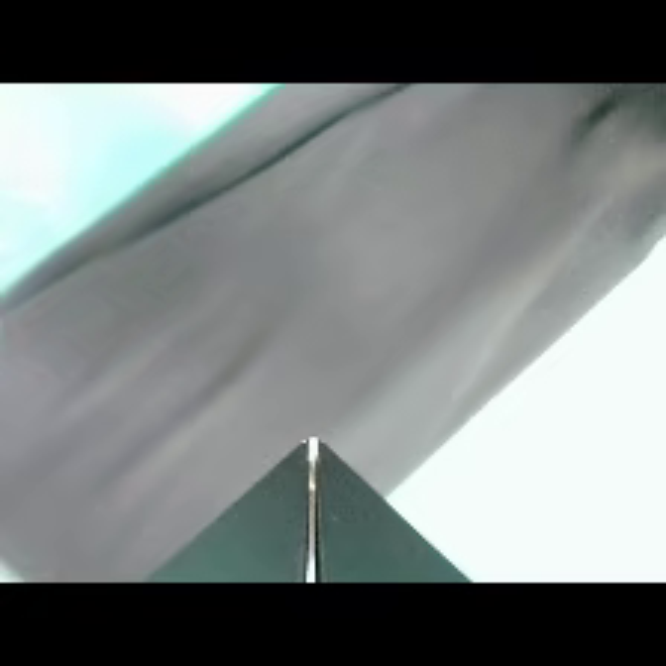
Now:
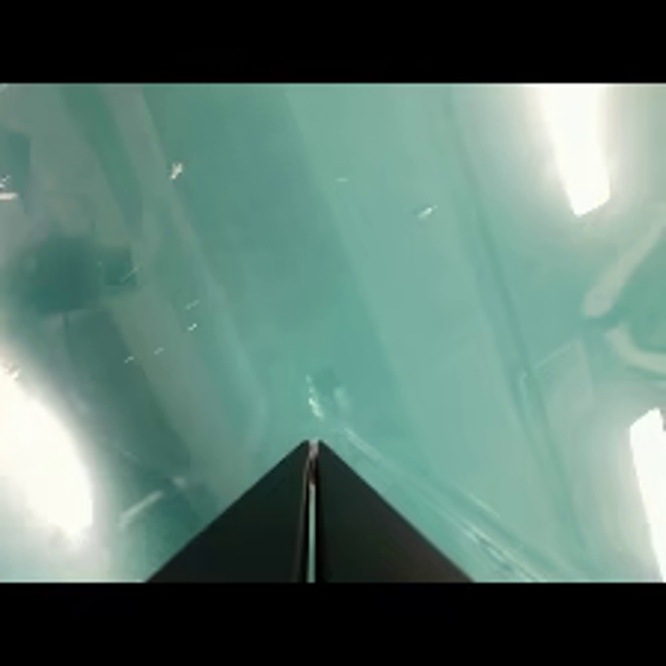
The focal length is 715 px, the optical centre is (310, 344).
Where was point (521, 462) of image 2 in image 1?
out of view
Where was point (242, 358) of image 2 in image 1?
out of view
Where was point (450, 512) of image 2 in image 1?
out of view
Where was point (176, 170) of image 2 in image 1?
out of view
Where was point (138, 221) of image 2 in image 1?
out of view
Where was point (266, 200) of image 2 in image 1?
out of view
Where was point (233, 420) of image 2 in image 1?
out of view
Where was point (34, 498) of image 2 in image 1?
out of view
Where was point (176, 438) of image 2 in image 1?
out of view
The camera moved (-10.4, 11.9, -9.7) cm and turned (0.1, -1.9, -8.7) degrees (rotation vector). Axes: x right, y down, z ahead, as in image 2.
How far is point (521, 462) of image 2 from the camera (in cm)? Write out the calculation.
Same point in image 1: out of view, so can't triangulate
Estimated depth ≈ 46.2 cm
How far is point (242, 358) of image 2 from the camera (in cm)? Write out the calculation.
Same point in image 1: out of view, so can't triangulate
Estimated depth ≈ 37.7 cm
